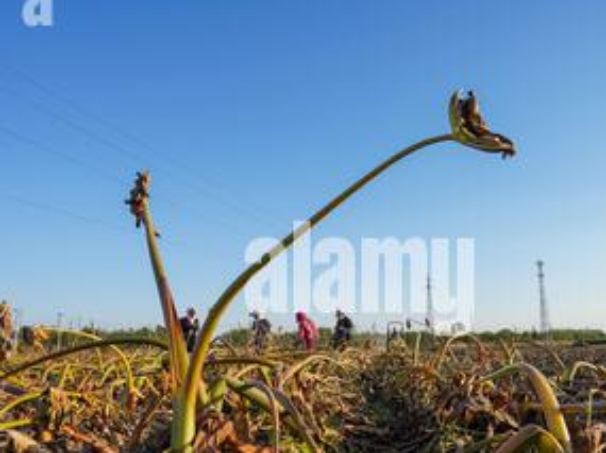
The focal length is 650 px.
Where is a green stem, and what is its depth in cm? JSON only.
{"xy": [234, 288], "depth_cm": 64.2}
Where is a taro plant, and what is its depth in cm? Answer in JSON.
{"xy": [194, 368], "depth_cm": 66.7}
